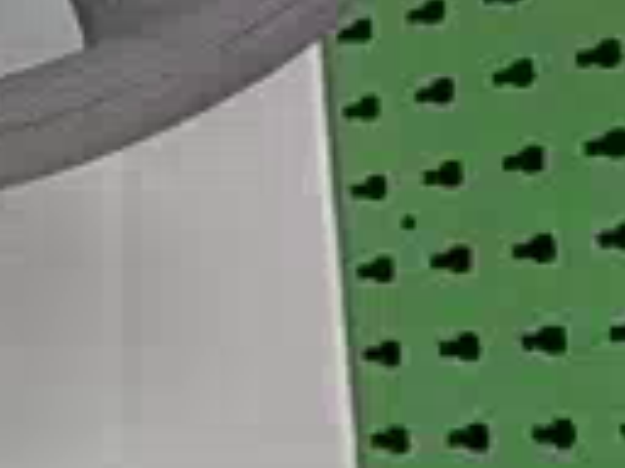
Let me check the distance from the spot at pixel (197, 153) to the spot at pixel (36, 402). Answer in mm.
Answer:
168 mm
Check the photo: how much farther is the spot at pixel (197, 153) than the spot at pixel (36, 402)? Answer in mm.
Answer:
113 mm
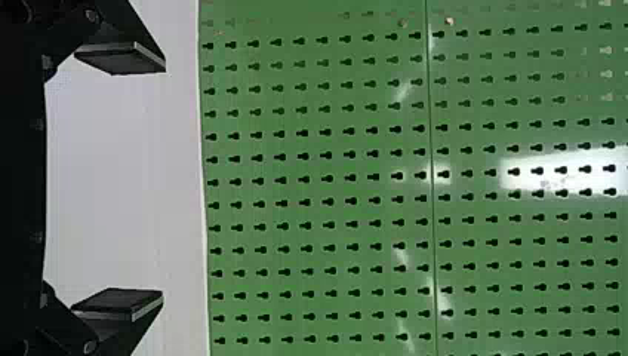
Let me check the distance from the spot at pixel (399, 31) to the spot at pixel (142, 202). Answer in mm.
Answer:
656 mm
